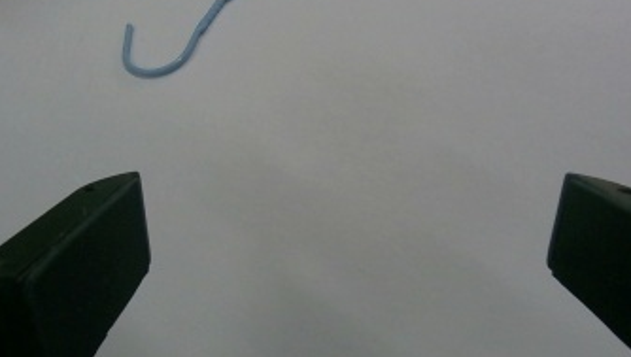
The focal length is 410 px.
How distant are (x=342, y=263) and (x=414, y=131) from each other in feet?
0.284

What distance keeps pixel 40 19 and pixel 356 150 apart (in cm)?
26.1

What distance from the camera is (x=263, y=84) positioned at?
0.258 metres

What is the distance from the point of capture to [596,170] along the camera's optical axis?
0.216m

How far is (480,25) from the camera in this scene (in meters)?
0.267

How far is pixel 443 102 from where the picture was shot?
9.52 inches

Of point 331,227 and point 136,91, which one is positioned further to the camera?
point 136,91

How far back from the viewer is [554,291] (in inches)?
7.50

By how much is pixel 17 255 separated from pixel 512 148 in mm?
226

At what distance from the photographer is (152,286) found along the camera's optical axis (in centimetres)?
20.4

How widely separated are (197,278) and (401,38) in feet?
0.630

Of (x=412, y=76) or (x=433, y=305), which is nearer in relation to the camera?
(x=433, y=305)

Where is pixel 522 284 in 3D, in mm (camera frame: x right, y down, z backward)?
(96, 49, -193)

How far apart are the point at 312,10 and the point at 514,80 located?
14.0cm

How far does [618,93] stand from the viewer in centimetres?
23.6

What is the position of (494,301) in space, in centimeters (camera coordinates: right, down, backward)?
(8.2, 5.6, -19.1)

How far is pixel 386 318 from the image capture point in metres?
0.190

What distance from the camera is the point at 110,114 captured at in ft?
0.837

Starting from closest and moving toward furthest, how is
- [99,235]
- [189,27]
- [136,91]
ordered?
[99,235]
[136,91]
[189,27]

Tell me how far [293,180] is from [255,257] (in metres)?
0.047

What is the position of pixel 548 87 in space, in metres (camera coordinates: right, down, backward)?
(0.137, -0.053, -0.241)

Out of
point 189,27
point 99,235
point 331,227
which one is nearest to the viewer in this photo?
point 99,235

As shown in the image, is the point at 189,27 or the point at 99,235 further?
the point at 189,27
